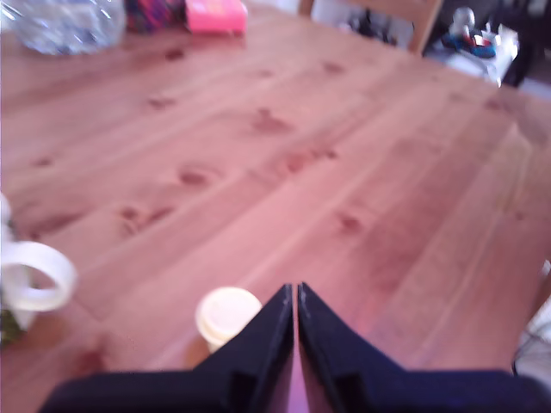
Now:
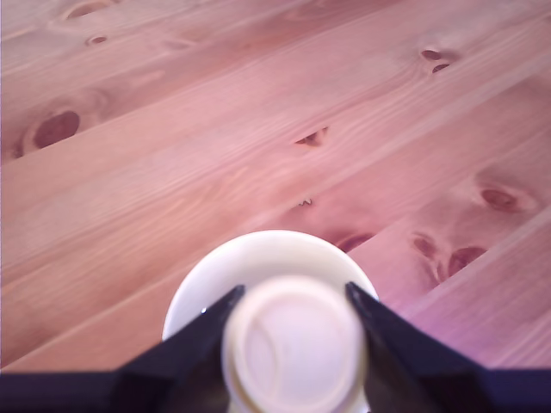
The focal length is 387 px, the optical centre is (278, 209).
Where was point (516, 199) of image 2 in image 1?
[205, 176]
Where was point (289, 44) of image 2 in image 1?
[36, 104]
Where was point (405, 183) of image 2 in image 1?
[120, 178]
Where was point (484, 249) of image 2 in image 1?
[175, 208]
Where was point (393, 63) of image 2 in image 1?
[124, 109]
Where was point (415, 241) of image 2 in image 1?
[120, 212]
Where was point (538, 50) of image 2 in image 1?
[235, 93]
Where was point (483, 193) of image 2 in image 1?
[180, 176]
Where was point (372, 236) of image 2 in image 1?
[84, 214]
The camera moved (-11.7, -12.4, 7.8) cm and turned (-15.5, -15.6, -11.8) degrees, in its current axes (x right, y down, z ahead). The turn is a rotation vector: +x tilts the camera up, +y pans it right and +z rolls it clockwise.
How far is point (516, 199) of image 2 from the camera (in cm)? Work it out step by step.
Match in image 1: (205, 176)
Lens distortion: small
Corrected for the turn = (205, 176) rotated by (15.5, 15.6, 11.8) degrees = (330, 62)
Parallax in x = 330 - 516 = -186 px
Pixels from centre = 330 - 278 = 52 px
Depth = (focal length * move right - pixels from centre * move ahead) / parallax = (387 * (-11.7) - 52 * 7.8) / (-186) = (-4527.9 - 405.6) / (-186) = -4933.5 / (-186) = 26.5 cm
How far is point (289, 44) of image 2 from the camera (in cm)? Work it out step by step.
Match in image 1: (36, 104)
Lens distortion: small
Corrected for the turn = (36, 104) rotated by (15.5, 15.6, 11.8) degrees = (179, -39)
Parallax in x = 179 - 289 = -110 px
Pixels from centre = 179 - 278 = -99 px
Depth = (focal length * move right - pixels from centre * move ahead) / parallax = (387 * (-11.7) - (-99) * 7.8) / (-110) = (-4527.9 - (-772.2)) / (-110) = -3755.7 / (-110) = 34.1 cm
